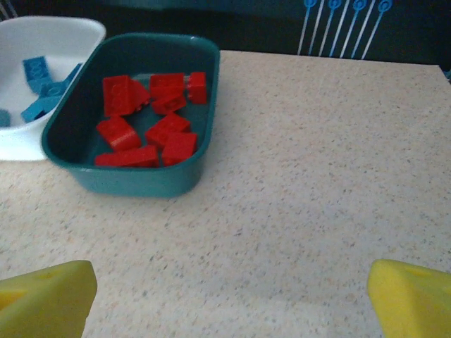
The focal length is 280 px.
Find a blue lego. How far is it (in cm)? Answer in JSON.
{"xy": [35, 67], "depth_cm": 40.3}
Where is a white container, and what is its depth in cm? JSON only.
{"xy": [66, 40], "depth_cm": 43.1}
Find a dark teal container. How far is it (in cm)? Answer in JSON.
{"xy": [72, 142], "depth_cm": 30.5}
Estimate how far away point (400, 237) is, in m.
0.276
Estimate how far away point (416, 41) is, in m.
0.444
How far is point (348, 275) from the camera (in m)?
0.253
